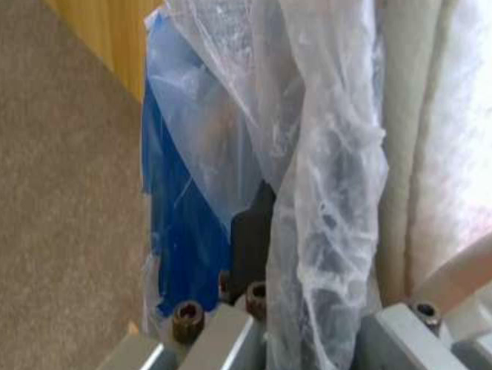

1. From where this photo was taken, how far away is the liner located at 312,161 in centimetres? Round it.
9
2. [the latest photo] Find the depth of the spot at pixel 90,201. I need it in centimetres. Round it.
49
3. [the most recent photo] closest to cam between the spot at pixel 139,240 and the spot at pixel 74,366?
spot at pixel 74,366
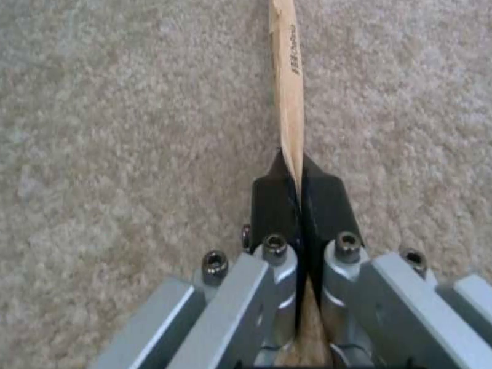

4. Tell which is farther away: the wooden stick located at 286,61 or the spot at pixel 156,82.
spot at pixel 156,82
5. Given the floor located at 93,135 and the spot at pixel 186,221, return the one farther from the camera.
floor located at 93,135
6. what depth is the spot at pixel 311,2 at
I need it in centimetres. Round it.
21
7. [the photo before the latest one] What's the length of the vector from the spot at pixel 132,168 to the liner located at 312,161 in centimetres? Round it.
47
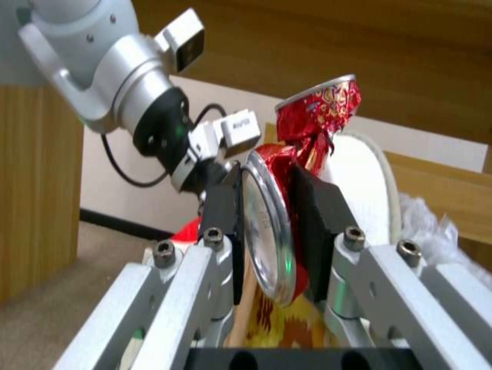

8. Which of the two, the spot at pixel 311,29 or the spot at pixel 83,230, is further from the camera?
spot at pixel 83,230
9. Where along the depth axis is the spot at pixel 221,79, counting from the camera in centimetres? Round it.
80
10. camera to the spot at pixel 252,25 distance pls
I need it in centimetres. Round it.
76
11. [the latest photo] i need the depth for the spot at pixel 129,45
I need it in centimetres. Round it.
23
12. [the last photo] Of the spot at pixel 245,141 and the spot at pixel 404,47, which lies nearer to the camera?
spot at pixel 245,141
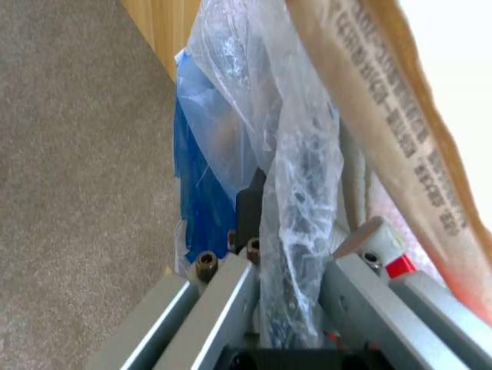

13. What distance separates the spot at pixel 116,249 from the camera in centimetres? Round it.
42
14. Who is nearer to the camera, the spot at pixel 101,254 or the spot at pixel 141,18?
spot at pixel 101,254
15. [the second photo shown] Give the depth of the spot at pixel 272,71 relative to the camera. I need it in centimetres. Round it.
17
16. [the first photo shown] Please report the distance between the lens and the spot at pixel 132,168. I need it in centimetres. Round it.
53
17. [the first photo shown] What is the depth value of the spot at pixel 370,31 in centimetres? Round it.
9
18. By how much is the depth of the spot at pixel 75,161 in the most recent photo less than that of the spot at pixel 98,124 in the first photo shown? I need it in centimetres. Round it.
11
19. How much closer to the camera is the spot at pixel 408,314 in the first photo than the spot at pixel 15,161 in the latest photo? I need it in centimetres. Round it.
33
